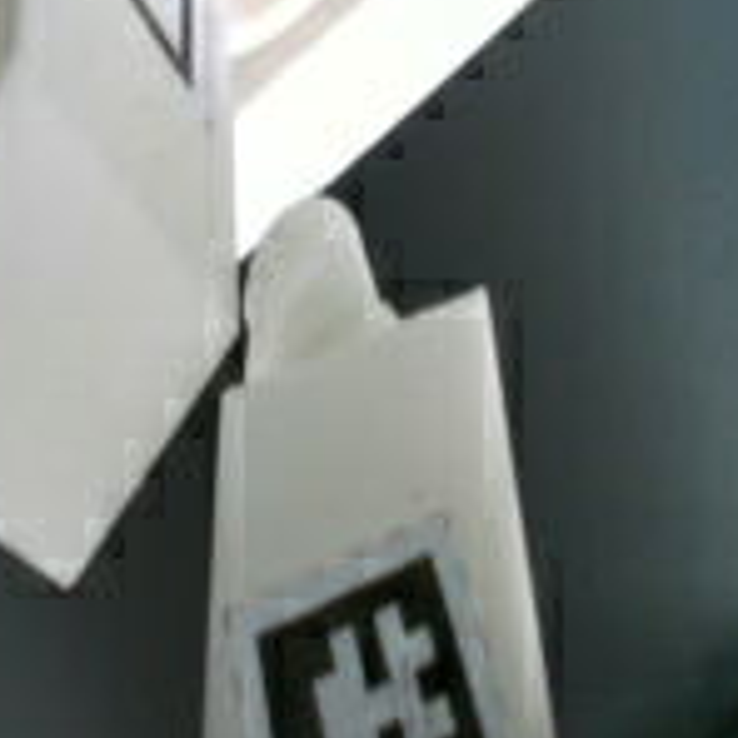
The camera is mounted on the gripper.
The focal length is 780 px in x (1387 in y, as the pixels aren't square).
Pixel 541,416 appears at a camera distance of 29.0 centimeters.
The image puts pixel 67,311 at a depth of 9.7 centimeters.
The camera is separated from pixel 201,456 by 24.4 centimeters.
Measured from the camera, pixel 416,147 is 22.5 centimeters away.
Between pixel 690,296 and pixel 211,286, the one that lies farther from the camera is pixel 690,296.
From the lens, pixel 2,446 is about 10.1 centimeters away.
